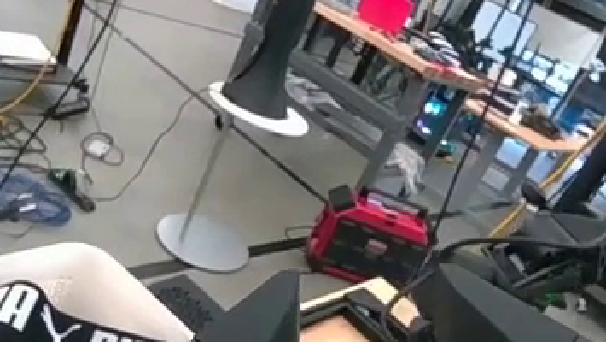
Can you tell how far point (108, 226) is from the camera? 214.4 cm
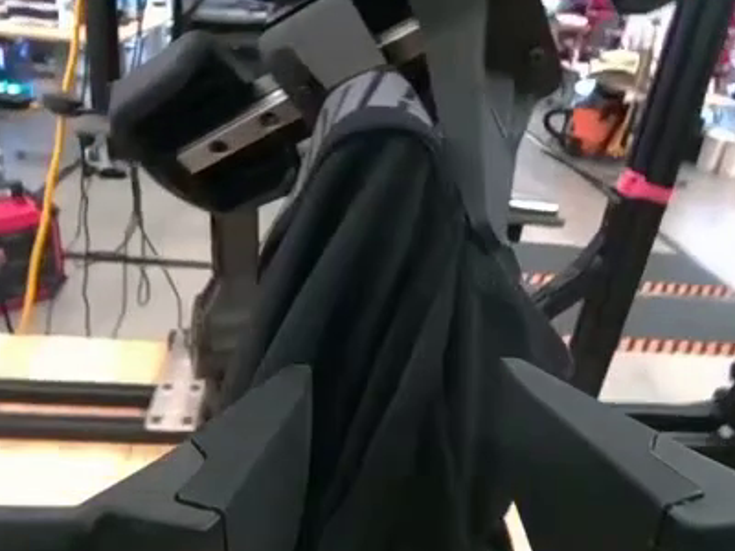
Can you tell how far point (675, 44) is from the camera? 47.4 cm
